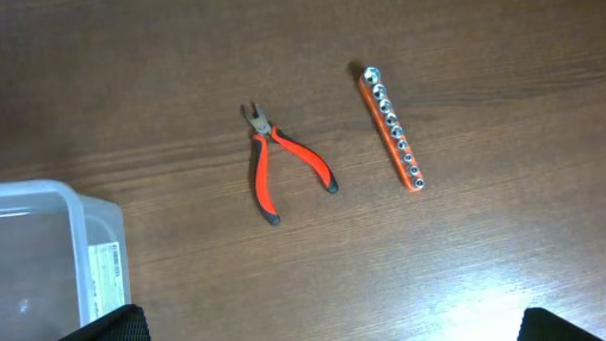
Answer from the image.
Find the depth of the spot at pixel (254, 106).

36.8 cm

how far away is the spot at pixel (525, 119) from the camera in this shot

37.8 cm

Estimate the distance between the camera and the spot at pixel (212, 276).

35.1 cm

